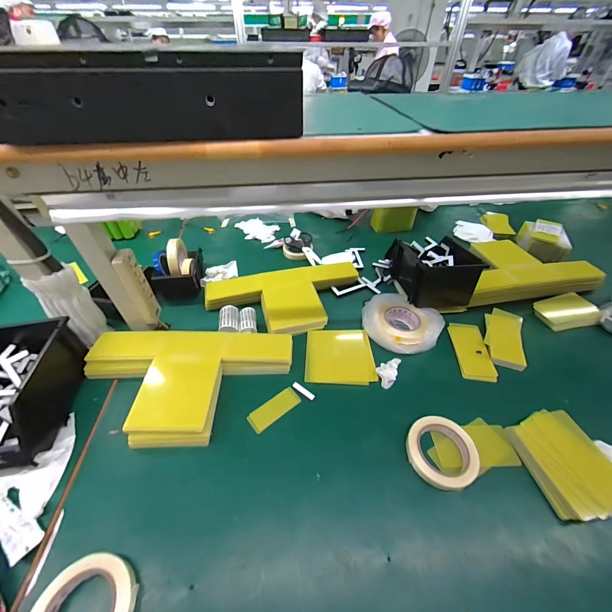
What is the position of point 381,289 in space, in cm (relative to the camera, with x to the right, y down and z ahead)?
(21.1, -4.6, 78.0)

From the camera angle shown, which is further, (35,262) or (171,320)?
(171,320)

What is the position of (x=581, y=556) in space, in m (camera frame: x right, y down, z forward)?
(0.377, 0.342, 0.380)

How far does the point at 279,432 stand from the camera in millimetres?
510

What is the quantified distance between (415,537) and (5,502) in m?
0.61

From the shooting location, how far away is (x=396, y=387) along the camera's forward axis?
1.882 ft

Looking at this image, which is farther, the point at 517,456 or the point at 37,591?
the point at 517,456

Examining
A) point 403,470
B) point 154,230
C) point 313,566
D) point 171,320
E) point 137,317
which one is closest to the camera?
point 313,566

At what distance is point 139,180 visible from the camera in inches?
13.47

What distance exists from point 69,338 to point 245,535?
1.650ft

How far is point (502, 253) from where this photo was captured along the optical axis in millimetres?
872

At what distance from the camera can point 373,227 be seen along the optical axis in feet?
3.33

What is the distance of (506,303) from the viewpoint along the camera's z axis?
2.358ft

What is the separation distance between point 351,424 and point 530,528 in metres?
0.29

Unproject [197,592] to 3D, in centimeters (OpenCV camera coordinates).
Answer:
(-14.0, 37.0, 35.9)

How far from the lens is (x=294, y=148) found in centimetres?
30.5

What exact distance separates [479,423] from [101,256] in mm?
771

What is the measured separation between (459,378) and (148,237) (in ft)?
3.58

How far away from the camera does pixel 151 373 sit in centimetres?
54.3

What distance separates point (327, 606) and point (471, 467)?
288 millimetres

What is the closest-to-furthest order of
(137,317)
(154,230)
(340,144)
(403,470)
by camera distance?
1. (340,144)
2. (403,470)
3. (137,317)
4. (154,230)

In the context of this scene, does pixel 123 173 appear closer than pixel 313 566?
Yes

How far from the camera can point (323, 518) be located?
41.9 cm
